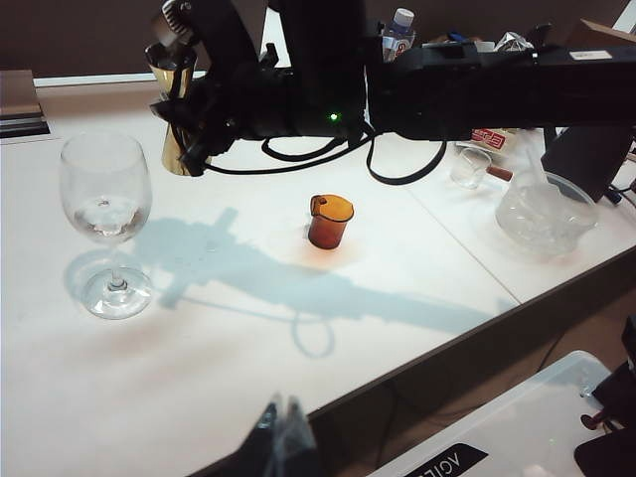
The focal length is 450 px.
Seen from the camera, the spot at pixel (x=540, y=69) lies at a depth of 316 mm.
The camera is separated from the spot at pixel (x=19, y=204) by 592 mm.
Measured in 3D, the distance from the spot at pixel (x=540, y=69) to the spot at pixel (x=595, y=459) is 461 mm.
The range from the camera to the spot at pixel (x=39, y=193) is 613 mm.
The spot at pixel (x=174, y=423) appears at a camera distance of 446 mm.
